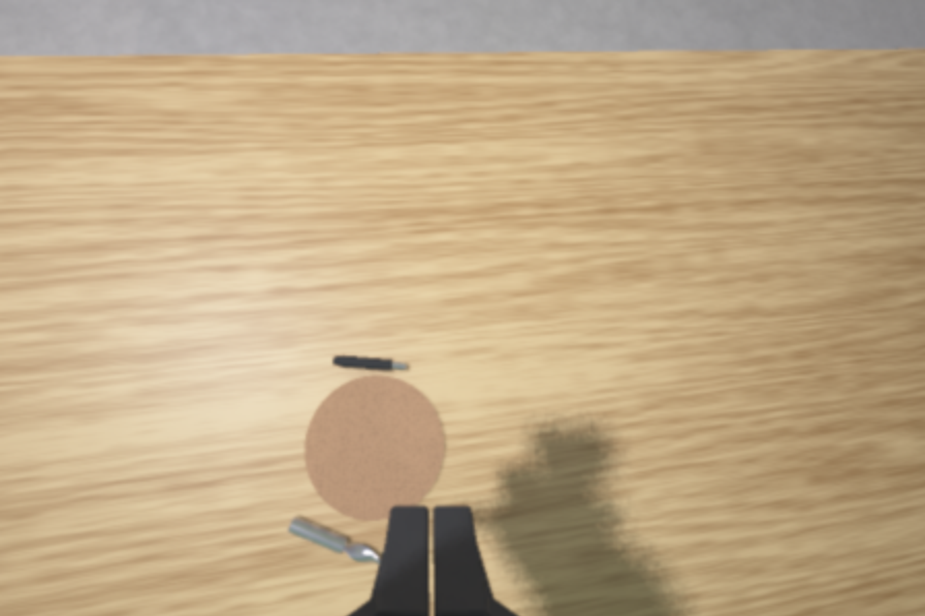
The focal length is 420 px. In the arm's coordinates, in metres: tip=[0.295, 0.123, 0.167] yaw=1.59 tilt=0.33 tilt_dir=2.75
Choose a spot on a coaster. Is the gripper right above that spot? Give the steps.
Coaster: pixel (374, 447)
Where the gripper would land: (391, 437)
Offset right in the picture ≈ -0.012 m
Offset up in the picture ≈ -0.006 m
Picture right, in the arm's axes = (cos(yaw), sin(yaw)) = (cos(1.59), sin(1.59)) = (-0.019, 1.000)
Picture up, in the arm's axes = (-sin(yaw), cos(yaw)) = (-1.000, -0.019)
Move = offset right × picture right + offset up × picture up = -0.012 × (-0.019, 1.000) + (-0.006) × (-1.000, -0.019) = (0.006, -0.012) m
Goal = tip + move = (0.295, 0.123) + (0.006, -0.012) = (0.301, 0.111) m
Length of the move = √(0.006² + (-0.012)²) = 0.013 m
Lined up (within 0.02 m)? 0.013 < 0.02, so yes
